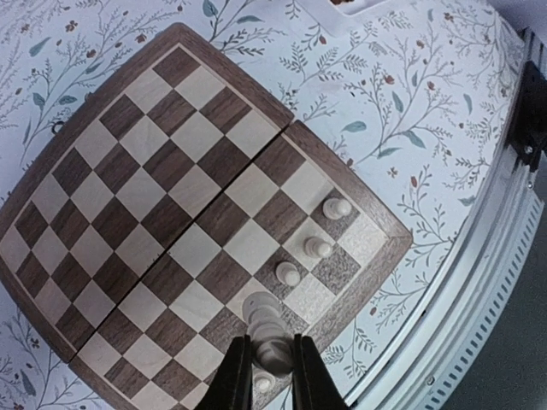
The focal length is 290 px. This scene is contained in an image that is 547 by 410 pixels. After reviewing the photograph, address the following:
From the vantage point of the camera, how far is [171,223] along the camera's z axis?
0.20 meters

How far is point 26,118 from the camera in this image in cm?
21.8

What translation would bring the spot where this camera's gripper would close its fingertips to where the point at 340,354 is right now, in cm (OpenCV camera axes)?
(6.3, 8.7, 14.0)

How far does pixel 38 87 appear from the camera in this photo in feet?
0.73

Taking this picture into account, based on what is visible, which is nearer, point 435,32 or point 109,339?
point 109,339

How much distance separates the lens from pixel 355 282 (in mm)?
217

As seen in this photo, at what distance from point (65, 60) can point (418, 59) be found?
0.39m

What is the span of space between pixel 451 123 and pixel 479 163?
5.7 centimetres

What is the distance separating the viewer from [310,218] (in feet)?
0.71

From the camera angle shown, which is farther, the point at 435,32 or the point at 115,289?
the point at 435,32

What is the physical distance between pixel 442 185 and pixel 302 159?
15.7cm

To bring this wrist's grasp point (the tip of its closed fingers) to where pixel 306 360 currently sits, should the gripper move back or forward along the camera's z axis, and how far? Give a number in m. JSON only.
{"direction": "back", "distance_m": 0.020}

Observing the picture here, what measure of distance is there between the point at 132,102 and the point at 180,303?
6.38 inches

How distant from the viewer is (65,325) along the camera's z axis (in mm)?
183

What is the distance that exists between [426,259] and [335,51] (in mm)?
225

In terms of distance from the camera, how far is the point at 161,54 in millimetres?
216

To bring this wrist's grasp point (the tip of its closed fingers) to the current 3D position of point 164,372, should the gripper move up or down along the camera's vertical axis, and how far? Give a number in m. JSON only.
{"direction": "down", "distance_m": 0.083}

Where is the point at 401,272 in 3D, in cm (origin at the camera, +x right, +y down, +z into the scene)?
(12.2, 6.7, 24.8)

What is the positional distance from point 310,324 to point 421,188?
0.17m

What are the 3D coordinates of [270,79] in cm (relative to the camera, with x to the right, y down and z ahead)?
(0.0, -11.0, 25.1)

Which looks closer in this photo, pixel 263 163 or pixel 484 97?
pixel 263 163

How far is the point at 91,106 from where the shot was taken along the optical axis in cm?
20.4

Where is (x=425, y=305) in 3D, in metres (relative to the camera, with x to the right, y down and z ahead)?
(0.153, 0.103, 0.248)

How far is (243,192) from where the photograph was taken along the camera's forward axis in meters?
0.21

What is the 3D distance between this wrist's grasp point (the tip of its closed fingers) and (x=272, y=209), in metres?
0.13

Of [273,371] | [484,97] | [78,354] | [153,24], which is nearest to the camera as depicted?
[273,371]

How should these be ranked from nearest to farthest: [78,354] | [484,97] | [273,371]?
[273,371] < [78,354] < [484,97]
